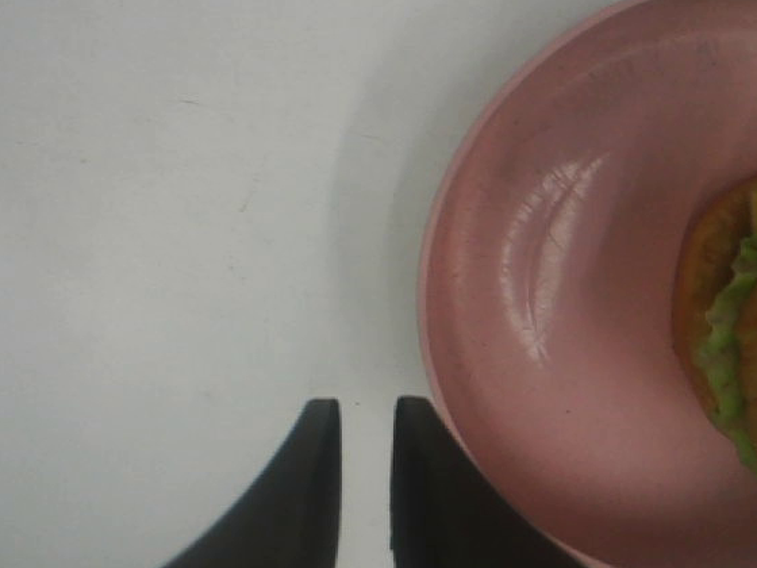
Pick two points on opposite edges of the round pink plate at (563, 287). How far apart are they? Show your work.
Actual size ≈ 19.2 cm
Edge pixels: (606, 10), (606, 565)
Size in the image = 565 − 10 = 555 px
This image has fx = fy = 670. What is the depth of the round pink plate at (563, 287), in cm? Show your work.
Distance = focal length × actual size / size in the image = 670 × 19.2 / 555 = 23.2 cm
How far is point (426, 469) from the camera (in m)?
0.092
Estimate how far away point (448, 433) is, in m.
0.103
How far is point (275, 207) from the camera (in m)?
0.251
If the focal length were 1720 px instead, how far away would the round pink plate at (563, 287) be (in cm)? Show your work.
Distance = focal length × actual size / size in the image = 1720 × 19.2 / 555 = 59.5 cm
